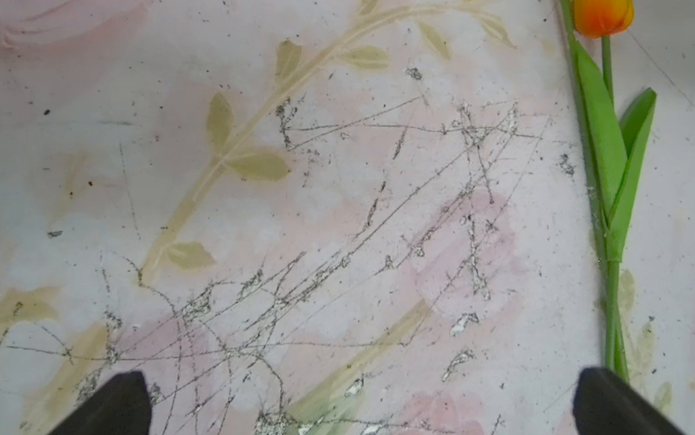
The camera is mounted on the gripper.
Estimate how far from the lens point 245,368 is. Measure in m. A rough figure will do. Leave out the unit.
0.22

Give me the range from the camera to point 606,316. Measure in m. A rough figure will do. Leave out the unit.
0.28

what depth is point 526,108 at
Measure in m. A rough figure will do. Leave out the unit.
0.27

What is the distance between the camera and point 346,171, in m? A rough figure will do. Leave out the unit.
0.24

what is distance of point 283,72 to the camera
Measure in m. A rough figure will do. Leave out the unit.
0.22

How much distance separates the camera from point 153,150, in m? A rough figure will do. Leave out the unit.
0.21

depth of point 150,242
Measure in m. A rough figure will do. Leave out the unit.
0.21

